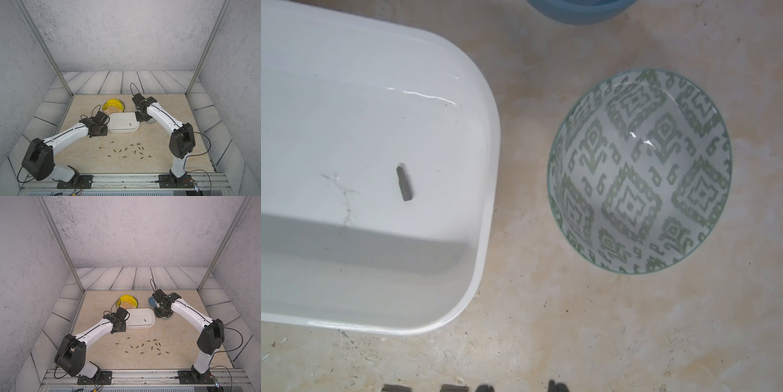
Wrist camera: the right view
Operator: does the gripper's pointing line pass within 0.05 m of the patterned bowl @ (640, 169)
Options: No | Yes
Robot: No
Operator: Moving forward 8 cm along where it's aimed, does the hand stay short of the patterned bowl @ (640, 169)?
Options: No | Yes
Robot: Yes
